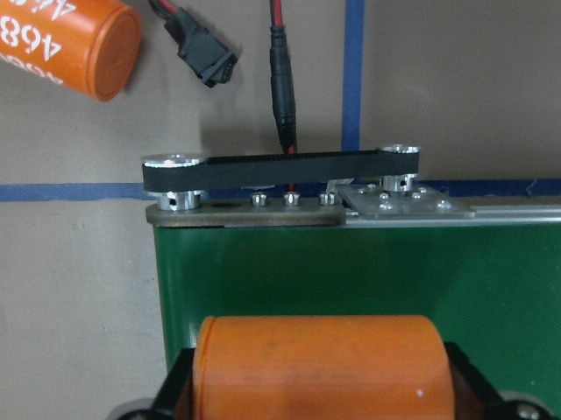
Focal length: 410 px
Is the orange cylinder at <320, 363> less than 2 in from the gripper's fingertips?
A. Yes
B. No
A
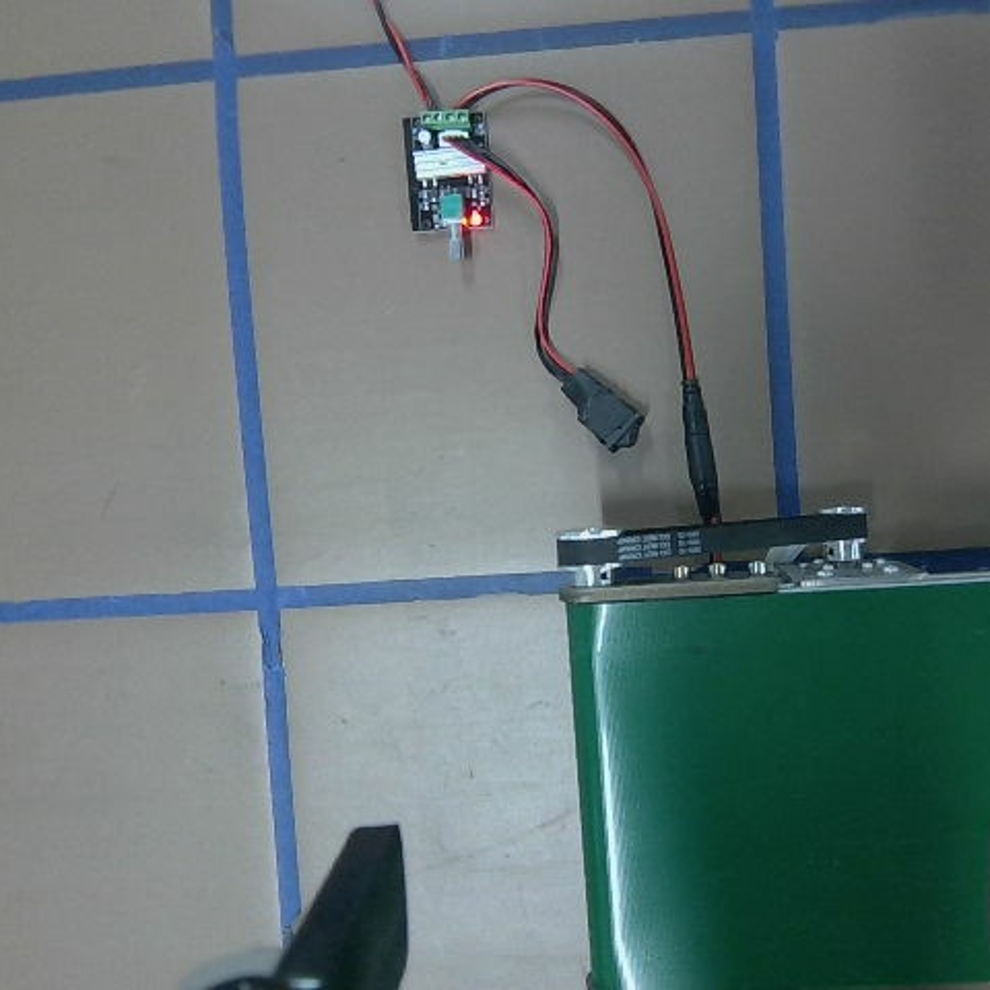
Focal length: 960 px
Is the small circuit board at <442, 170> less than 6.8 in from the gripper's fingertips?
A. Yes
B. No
B
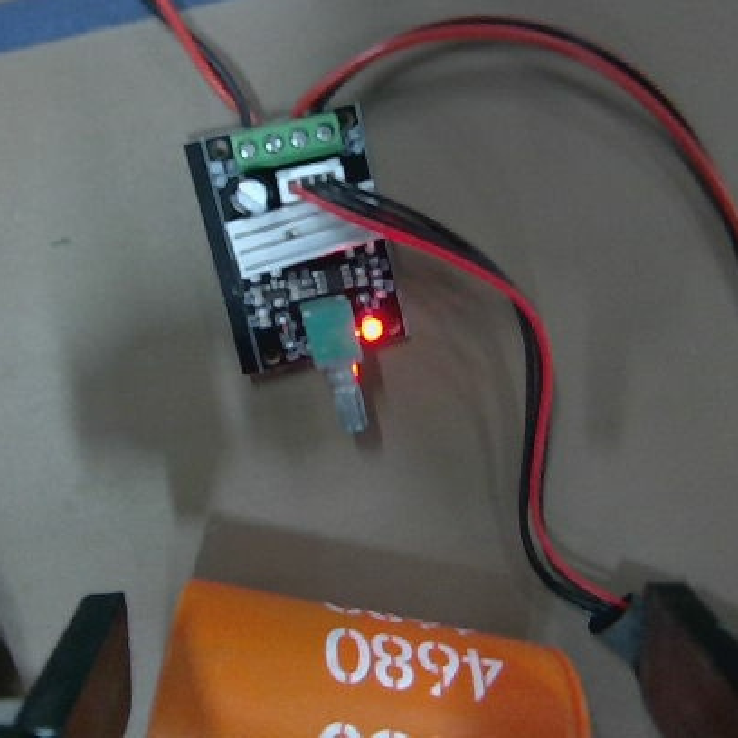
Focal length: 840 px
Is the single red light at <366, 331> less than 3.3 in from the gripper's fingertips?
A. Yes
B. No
A
